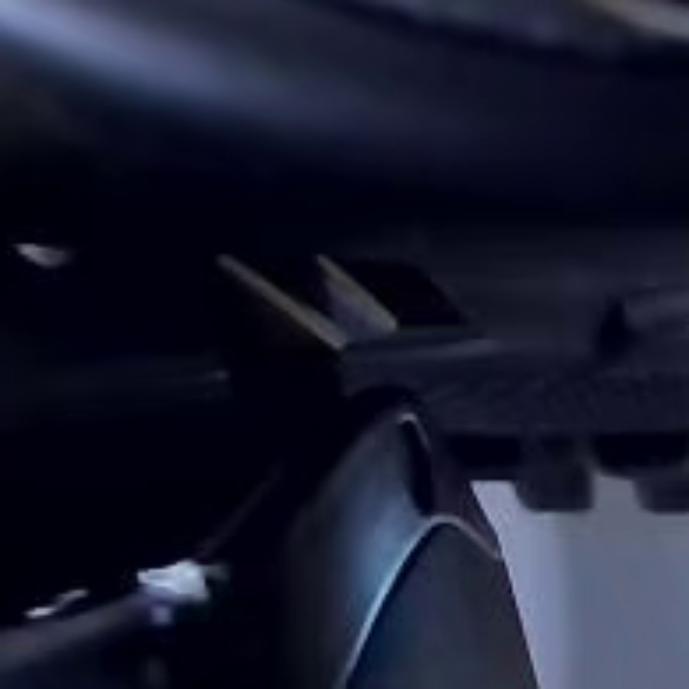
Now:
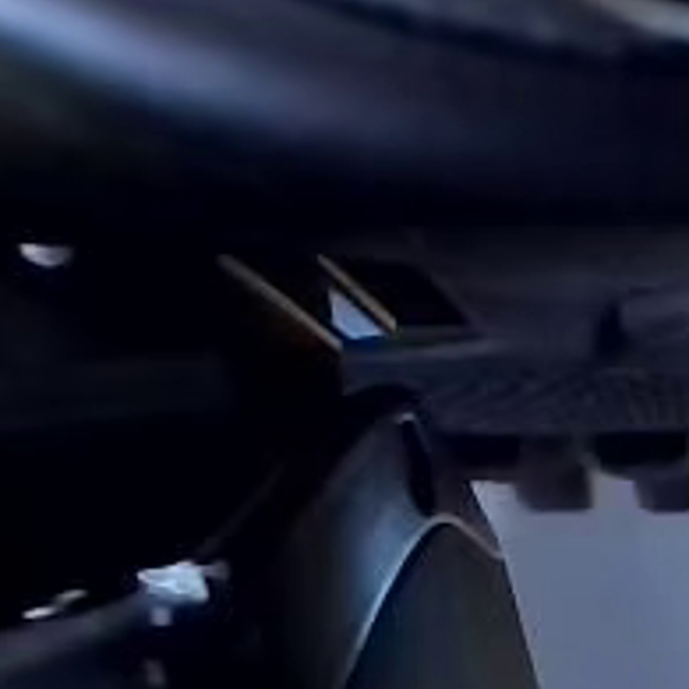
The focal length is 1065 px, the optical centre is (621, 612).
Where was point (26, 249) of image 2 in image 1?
on the gripper
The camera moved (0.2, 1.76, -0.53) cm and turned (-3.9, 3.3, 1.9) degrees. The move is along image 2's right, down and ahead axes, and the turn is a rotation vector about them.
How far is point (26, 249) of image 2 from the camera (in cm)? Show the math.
Same point in image 1: it moves with the camera, so can't triangulate
Estimated depth ≈ 6.2 cm
